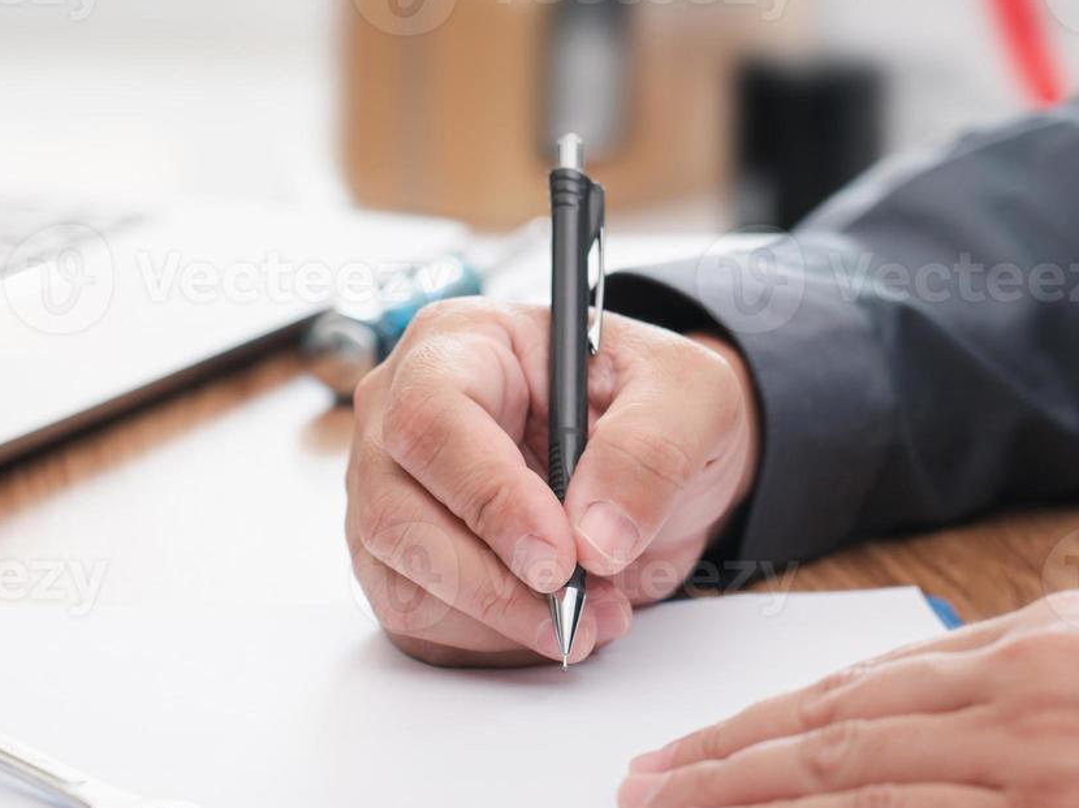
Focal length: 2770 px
What is the distance between the camera and the white paper @ (220, 744)?
Answer: 67 cm.
Which is nearer in depth, the point at (940, 178) or the point at (936, 692)?
Answer: The point at (936, 692).
Now find how far the white paper @ (220, 744) is from the point at (190, 358).
Answer: 26 cm.
